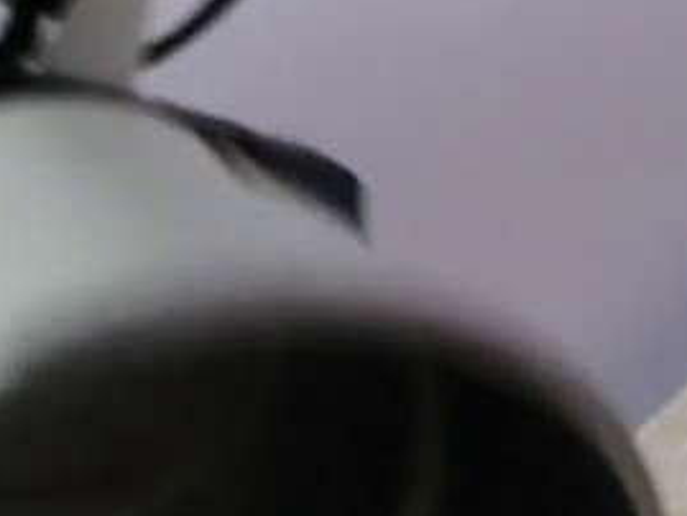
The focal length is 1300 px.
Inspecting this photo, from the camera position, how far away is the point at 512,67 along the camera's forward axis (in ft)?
2.246

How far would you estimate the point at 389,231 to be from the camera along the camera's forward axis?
690 mm

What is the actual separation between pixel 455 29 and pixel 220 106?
0.128 metres

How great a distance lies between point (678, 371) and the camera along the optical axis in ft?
2.414

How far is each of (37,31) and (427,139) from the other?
0.482 meters

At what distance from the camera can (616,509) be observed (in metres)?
0.102

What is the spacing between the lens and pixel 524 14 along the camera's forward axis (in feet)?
2.231

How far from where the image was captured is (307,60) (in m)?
0.666

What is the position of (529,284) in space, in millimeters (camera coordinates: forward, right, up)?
(710, 102, -15)

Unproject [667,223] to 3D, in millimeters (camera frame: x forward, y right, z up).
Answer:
(717, 182, 20)

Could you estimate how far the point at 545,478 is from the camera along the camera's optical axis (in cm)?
11.5

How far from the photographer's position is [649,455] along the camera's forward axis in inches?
25.96

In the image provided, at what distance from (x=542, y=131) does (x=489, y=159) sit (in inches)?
1.31

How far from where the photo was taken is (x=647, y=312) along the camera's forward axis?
2.381ft

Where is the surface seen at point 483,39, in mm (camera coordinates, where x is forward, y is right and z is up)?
(679, 73, 115)
